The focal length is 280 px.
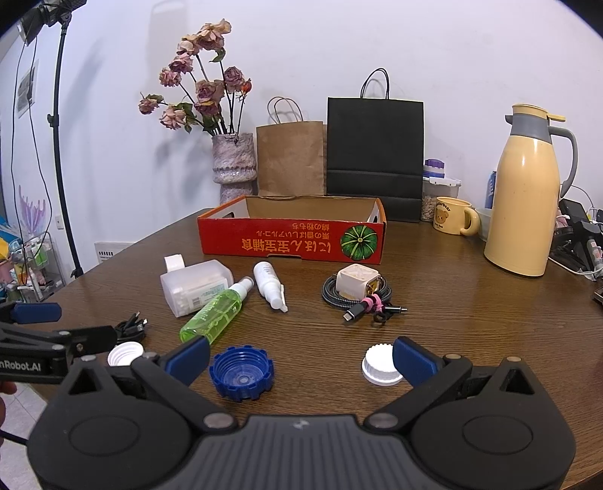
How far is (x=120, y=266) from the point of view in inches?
18.63

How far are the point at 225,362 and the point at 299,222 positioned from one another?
0.271 meters

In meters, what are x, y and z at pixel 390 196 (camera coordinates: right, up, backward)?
(0.227, 0.197, -0.683)

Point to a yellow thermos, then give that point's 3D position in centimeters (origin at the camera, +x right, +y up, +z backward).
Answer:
(522, 204), at (37.5, 11.6, -35.8)

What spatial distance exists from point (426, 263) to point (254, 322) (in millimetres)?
311

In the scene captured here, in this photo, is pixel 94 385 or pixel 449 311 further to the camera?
pixel 449 311

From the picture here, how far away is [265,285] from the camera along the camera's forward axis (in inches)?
13.45

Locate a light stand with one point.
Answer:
[58,151]

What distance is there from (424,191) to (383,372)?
0.598 metres

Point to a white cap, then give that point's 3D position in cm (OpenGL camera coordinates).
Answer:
(380, 365), at (6.6, -7.9, -22.3)

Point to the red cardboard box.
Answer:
(294,241)

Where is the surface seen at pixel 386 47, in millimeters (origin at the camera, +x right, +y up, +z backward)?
(246, 658, -596)

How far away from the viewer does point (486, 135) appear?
0.638 m

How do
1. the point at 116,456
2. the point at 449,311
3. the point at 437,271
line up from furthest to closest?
the point at 437,271
the point at 449,311
the point at 116,456

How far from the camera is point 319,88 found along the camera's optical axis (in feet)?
2.296

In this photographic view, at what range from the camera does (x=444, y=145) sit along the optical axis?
69.0 centimetres

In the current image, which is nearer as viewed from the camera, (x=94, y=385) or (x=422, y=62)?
(x=94, y=385)

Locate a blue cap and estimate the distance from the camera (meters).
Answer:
(241, 371), 0.226 meters

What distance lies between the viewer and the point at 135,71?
2.467 feet

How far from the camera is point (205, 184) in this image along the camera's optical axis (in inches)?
35.72

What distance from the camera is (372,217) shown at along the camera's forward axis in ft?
1.877

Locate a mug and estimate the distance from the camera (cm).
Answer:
(454, 216), 58.6 cm

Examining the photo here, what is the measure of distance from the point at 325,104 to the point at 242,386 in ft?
2.587
